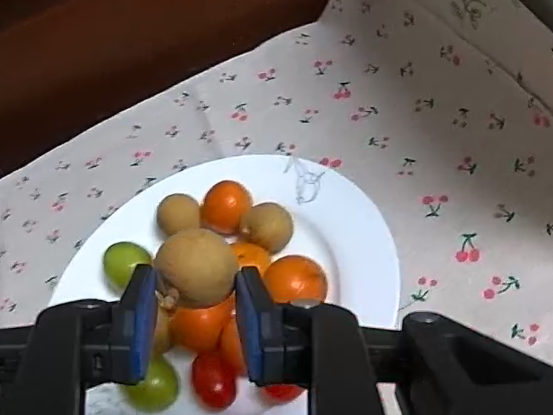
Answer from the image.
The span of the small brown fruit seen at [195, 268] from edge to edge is 2 centimetres.
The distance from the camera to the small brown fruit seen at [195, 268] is 15 centimetres.
